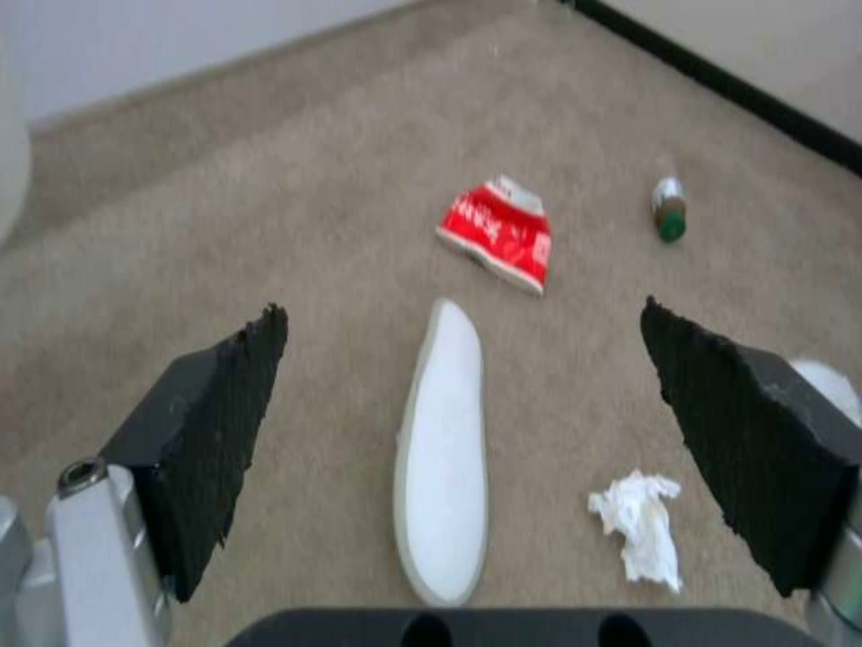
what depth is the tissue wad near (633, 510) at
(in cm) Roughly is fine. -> 43 centimeters from the camera.
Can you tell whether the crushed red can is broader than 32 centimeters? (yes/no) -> no
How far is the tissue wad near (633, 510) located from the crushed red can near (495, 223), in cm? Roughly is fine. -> Just about 33 centimeters.
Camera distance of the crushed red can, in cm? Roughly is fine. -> Its depth is about 62 centimeters.
